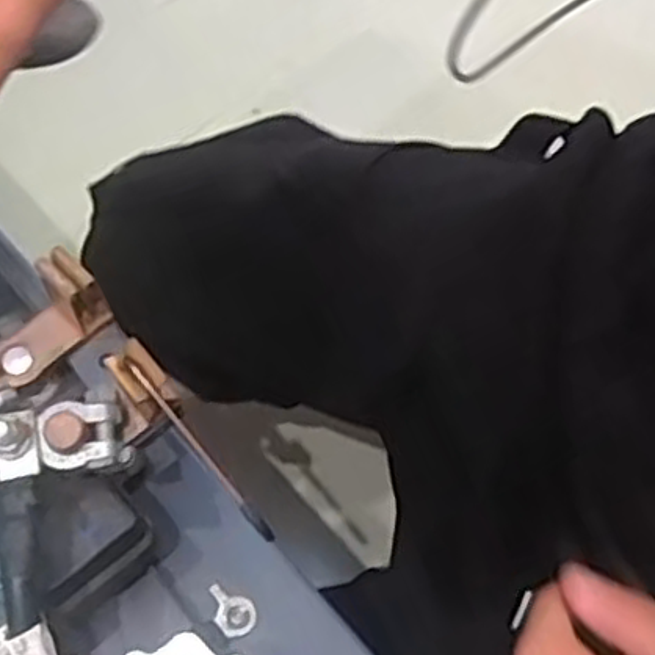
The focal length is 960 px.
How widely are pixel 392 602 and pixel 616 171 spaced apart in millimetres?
257

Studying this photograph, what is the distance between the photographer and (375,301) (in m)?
0.536

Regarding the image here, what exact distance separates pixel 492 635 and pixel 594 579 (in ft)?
0.684

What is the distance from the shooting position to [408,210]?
0.541 metres

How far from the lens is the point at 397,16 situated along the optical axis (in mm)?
1015

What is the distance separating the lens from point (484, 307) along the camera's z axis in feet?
1.671

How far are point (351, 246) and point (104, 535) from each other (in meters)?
0.232

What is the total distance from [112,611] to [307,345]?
192mm

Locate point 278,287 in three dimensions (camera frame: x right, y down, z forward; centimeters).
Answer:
(-2.9, -2.2, 55.4)

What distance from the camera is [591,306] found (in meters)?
0.468

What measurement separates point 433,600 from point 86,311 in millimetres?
250

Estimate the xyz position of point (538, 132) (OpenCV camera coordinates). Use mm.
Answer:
(121, -111, 572)

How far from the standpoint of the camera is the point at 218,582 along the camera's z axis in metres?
0.429

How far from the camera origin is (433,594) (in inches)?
20.30

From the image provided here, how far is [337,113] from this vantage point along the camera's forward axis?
964 mm

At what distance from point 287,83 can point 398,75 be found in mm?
110

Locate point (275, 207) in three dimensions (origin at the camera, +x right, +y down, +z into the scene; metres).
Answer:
(-0.031, -0.068, 0.558)

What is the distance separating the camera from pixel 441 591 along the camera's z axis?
0.512 meters
